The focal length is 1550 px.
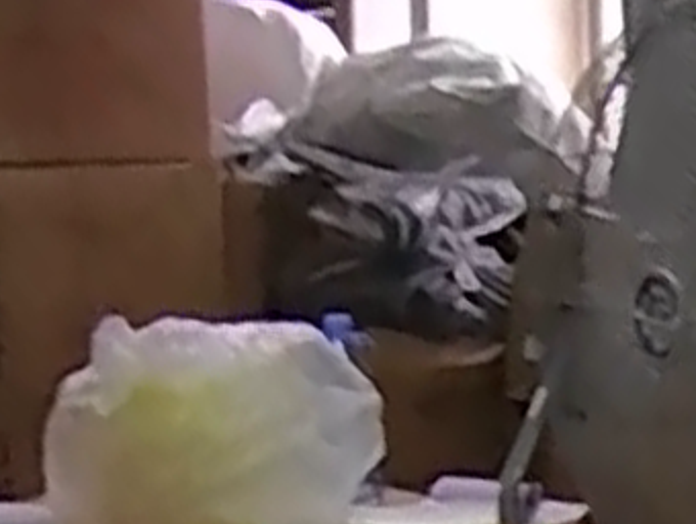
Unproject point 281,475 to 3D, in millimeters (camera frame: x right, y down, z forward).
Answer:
(-69, 222, 1616)

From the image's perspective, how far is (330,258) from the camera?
116.50 inches

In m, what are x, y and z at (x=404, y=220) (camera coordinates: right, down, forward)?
(0.103, -0.076, 2.848)

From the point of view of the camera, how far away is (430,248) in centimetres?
285.1

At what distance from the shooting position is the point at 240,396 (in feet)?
5.224

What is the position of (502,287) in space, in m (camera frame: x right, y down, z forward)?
(0.287, 0.048, 2.880)

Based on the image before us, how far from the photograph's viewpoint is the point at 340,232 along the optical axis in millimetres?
2924

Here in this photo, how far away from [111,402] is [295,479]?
0.219 m

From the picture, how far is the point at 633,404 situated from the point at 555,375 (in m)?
0.215

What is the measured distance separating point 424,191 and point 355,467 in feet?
4.044

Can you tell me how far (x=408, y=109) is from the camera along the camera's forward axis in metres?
2.873

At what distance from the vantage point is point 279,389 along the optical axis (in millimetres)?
1614

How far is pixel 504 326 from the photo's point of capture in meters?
2.845

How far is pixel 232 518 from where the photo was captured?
1624mm

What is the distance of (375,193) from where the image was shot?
288.4cm
